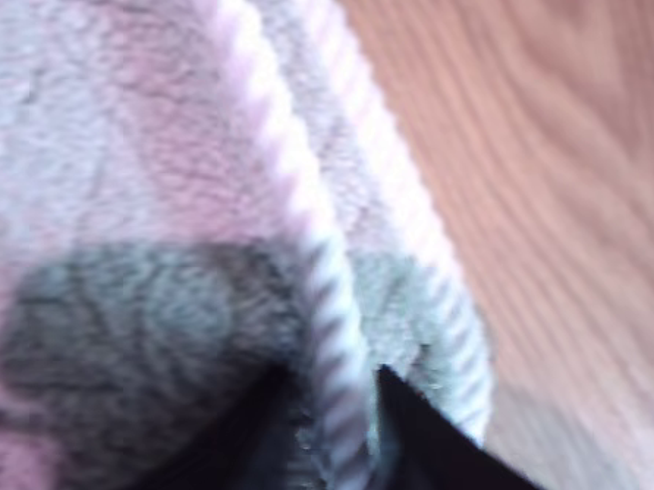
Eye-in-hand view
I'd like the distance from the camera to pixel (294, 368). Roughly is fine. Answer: 126 mm
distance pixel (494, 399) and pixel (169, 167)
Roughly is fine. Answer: 90 mm
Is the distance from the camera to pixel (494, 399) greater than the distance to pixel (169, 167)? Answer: yes
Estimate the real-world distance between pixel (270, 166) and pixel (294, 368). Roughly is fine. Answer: 38 mm
